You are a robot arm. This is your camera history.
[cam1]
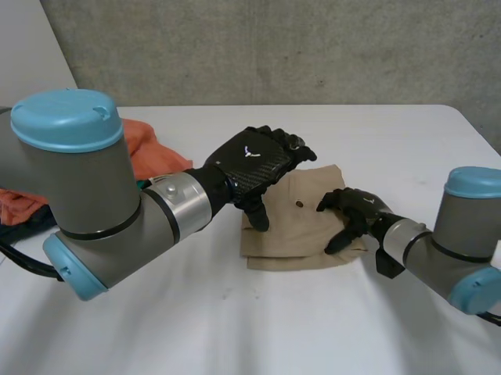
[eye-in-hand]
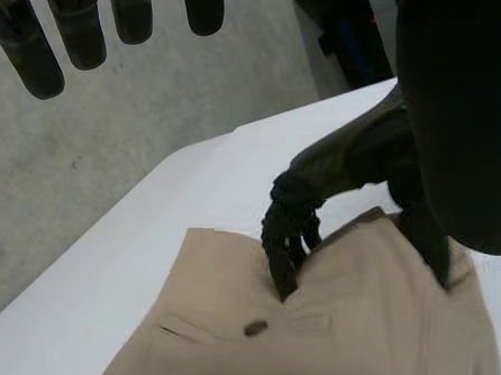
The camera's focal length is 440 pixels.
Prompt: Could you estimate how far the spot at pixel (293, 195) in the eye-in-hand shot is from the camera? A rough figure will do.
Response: about 30 cm

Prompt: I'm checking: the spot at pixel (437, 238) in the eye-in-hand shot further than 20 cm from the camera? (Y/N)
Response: Y

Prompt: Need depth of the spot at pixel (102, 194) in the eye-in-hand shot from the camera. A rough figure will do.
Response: about 80 cm

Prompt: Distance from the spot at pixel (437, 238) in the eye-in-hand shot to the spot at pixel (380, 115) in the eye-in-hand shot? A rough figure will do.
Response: about 8 cm

